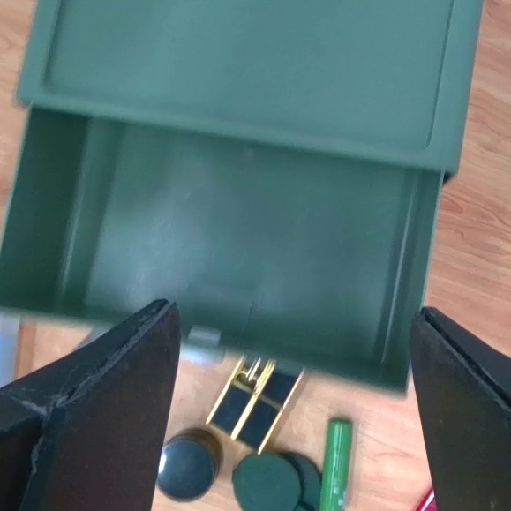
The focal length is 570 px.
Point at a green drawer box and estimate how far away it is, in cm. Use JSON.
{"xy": [245, 77], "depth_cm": 23.3}
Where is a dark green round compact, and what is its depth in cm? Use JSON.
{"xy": [191, 450], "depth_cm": 40.5}
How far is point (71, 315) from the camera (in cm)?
26.9
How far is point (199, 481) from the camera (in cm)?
40.2
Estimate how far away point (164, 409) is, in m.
0.129
